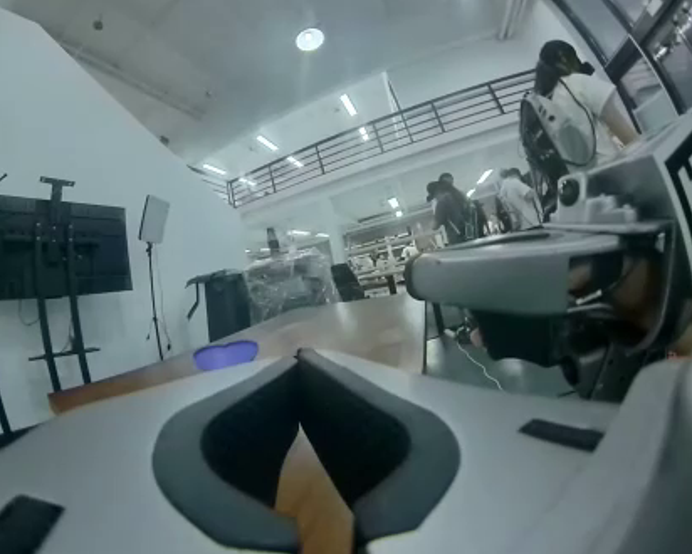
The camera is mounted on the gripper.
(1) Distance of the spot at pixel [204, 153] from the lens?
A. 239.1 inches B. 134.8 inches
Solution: A
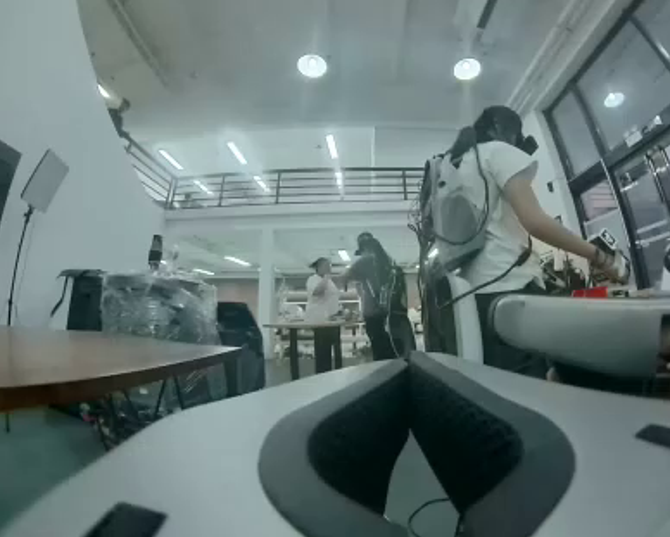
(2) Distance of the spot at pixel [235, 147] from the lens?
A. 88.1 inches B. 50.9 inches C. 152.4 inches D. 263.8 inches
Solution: D
